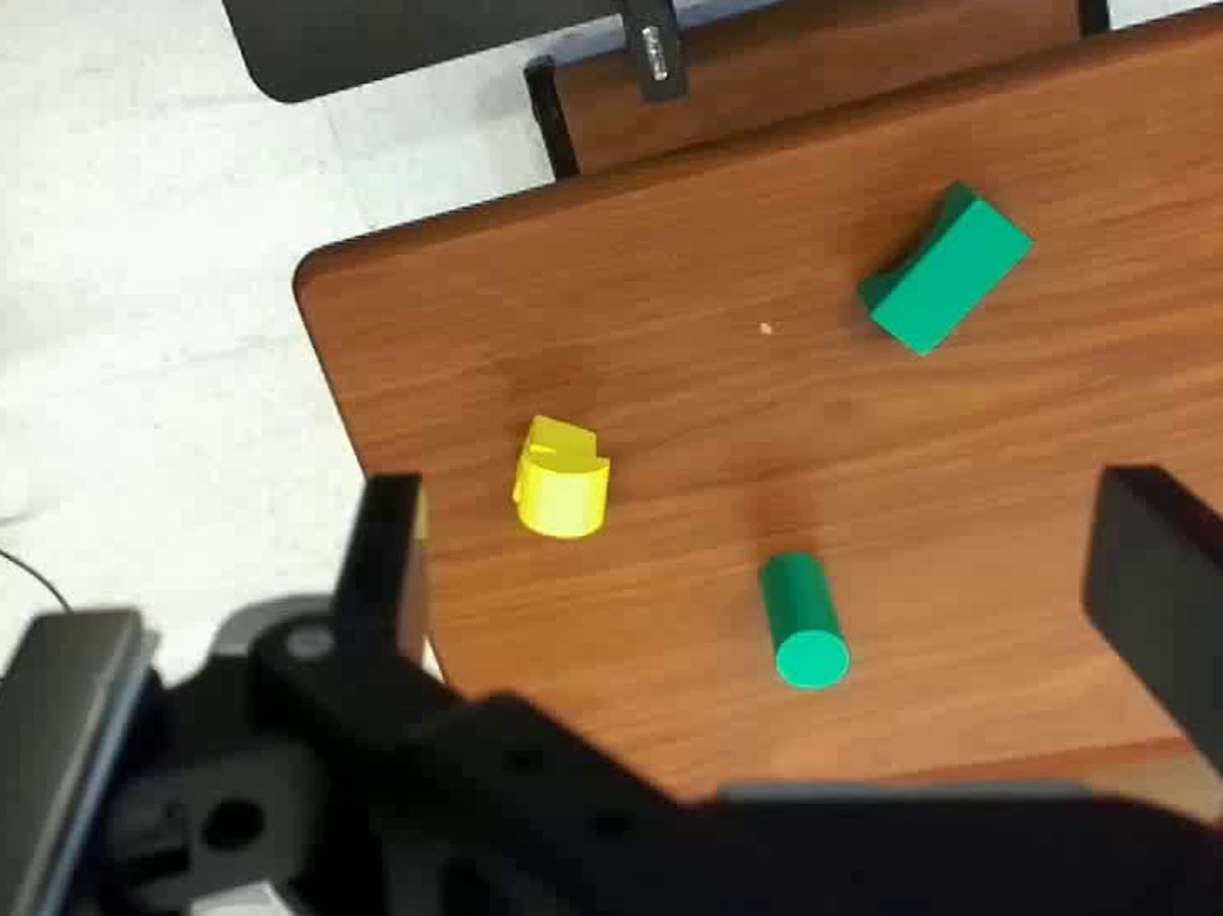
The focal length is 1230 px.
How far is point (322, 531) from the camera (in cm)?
156.4
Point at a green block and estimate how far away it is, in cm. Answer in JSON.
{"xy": [917, 297], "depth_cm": 49.2}
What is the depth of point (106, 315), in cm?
148.6
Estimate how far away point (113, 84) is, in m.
1.36
